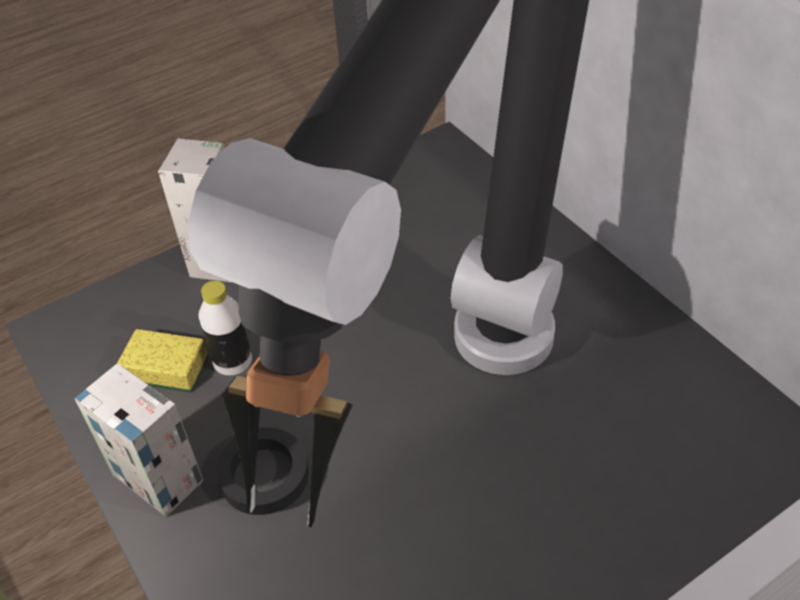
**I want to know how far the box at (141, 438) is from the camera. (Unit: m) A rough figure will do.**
1.0 metres

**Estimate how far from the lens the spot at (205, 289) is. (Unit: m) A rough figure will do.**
1.2 metres

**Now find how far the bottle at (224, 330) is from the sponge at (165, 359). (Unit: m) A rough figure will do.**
0.1 metres

